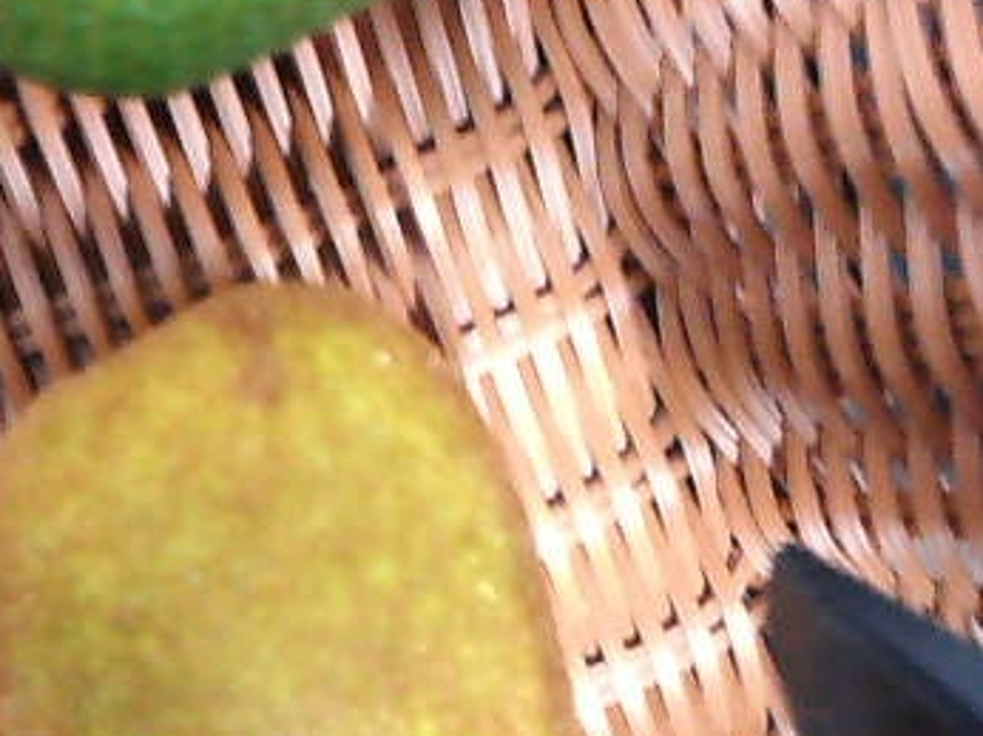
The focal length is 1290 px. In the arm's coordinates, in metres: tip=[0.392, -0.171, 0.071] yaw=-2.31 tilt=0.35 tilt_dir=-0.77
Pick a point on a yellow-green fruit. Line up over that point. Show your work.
Yellow-green fruit: pixel (277, 632)
Where the gripper would land: (321, 587)
Offset right in the picture ≈ -0.004 m
Offset up in the picture ≈ -0.001 m
Picture right, in the arm's axes = (cos(yaw), sin(yaw)) = (cos(-2.31), sin(-2.31)) = (-0.674, -0.739)
Picture up, in the arm's axes = (-sin(yaw), cos(yaw)) = (0.739, -0.674)
Move = offset right * picture right + offset up * picture up = -0.004 * (-0.674, -0.739) + (-0.001) * (0.739, -0.674) = (0.002, 0.004) m
Goal = tip + move = (0.392, -0.171) + (0.002, 0.004) = (0.394, -0.167) m
Distance to move = sqrt(0.002^2 + 0.004^2) = 0.004 m
Lined up before moving (within 0.02 m)? 0.004 < 0.02, so yes
